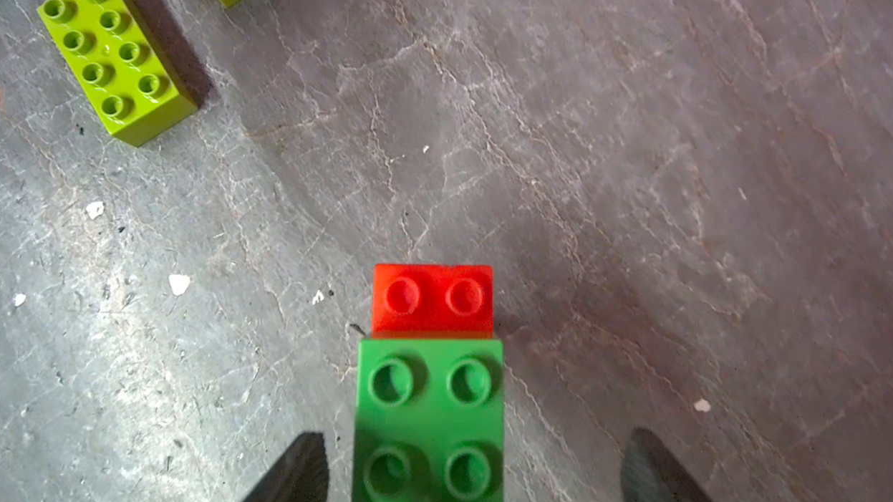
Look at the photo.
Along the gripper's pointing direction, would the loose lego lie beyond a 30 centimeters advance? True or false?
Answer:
false
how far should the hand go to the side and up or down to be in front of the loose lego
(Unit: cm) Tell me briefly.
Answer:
About 15.2 centimeters left and 4.3 centimeters up.
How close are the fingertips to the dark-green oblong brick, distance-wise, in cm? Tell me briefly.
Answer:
1.0 centimeters.
